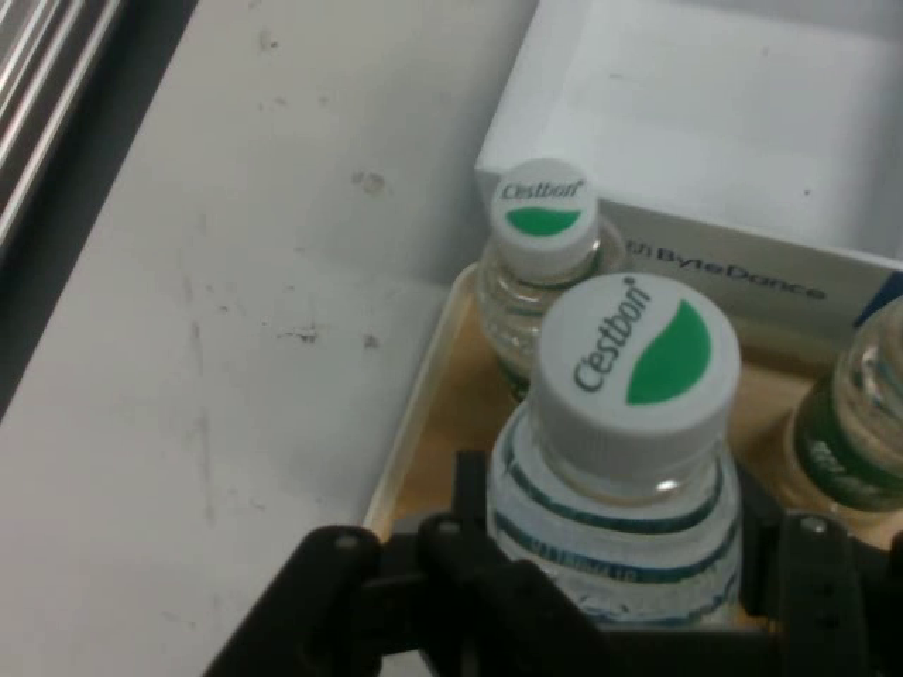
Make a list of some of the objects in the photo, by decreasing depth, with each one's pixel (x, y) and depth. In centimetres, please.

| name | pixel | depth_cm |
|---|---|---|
| white cardboard box | [748, 154] | 44.2 |
| brown tray | [460, 399] | 42.6 |

